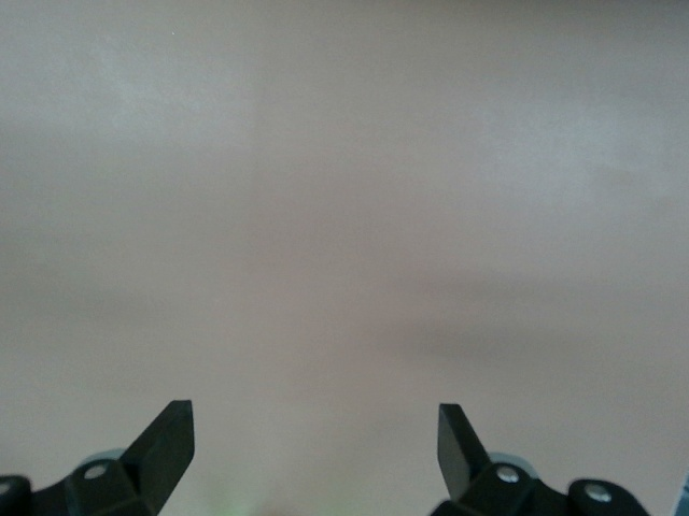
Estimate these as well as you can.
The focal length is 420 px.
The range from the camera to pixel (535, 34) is 53 centimeters.
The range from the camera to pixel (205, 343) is 60 centimeters.
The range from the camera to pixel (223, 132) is 54 centimeters.
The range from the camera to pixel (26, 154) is 53 centimeters.
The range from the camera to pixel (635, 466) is 68 centimeters.
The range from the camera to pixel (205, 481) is 65 centimeters.
